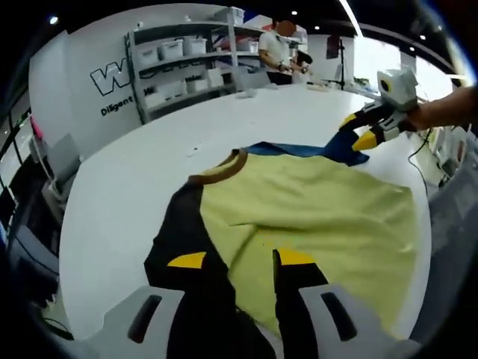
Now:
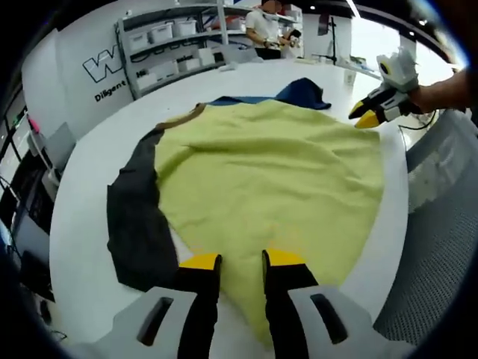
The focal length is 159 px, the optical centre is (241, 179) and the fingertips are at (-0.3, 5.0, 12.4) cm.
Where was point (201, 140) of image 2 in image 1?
[266, 217]
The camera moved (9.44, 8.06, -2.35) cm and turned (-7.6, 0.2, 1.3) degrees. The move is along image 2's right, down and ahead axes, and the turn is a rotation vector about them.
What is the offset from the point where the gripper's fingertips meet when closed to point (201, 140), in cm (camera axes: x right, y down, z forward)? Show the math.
In image 1: (266, 217)
Lens distortion: small
Without the rotation = (266, 217) rotated by (7.6, -0.2, -1.3) degrees = (265, 195)
Disparity in x = 265 - 201 = 64 px
Pixels from centre = 265 - 241 = 24 px
Depth = (focal length × move right - pixels from centre × move ahead) / disparity = (159 × 9.44 - 24 × (-2.35)) / 64 = (1500.96 - (-56.4)) / 64 = 1557.36 / 64 = 24.3 cm
Right of the camera ≈ -6.5 cm
Down from the camera ≈ -6.1 cm
From the fingertips = (right, down, depth) - fingertips = (-6.5, -6.1, 24.3) - (-0.3, 5.0, 12.4) = (-6.2, -11.1, 11.9) cm
Between the fingers? no
